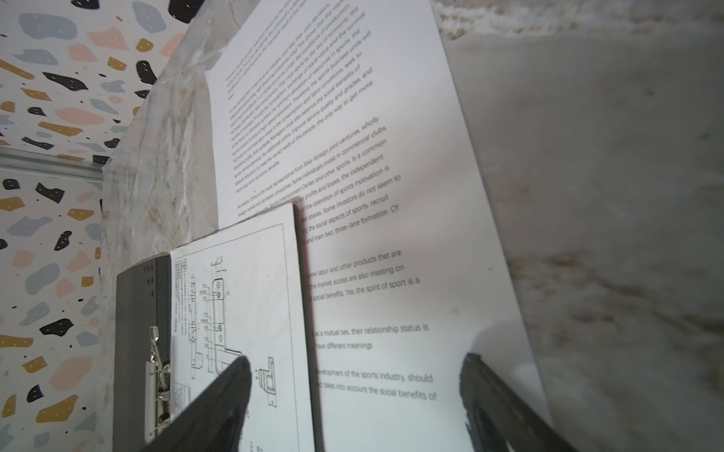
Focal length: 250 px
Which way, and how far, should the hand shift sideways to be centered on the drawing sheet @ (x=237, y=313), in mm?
left: 89
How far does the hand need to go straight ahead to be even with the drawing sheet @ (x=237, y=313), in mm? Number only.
83
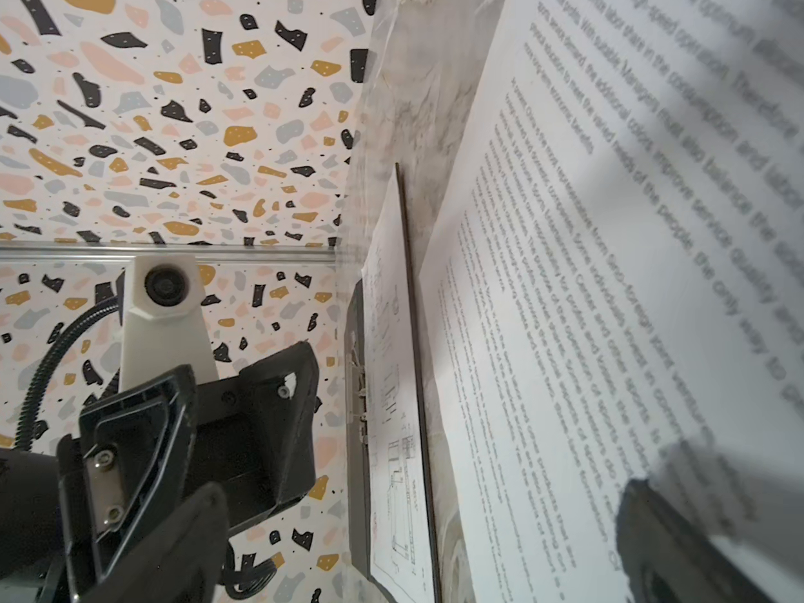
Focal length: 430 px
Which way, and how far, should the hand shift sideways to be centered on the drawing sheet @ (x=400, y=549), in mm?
left: 14
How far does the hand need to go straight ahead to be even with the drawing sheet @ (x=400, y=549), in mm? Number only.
132
